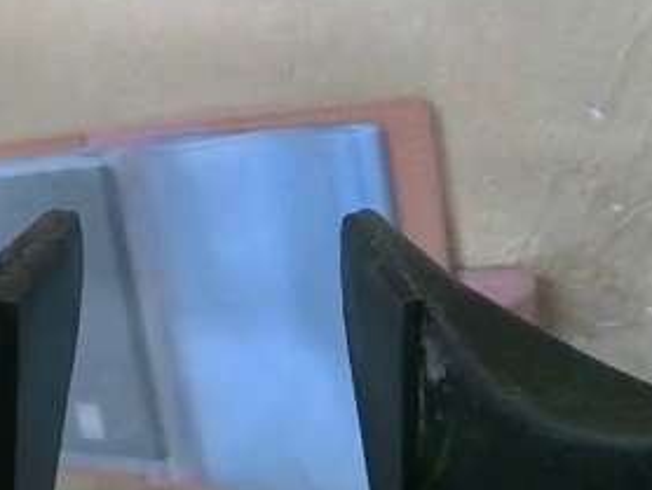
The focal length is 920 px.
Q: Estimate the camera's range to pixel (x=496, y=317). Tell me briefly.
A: 10.2 centimetres from the camera.
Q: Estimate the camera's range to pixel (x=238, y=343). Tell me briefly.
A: 24.7 centimetres from the camera.
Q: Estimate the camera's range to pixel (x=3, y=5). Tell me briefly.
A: 25.6 centimetres from the camera.
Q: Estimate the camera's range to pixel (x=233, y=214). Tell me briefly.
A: 23.6 centimetres from the camera.
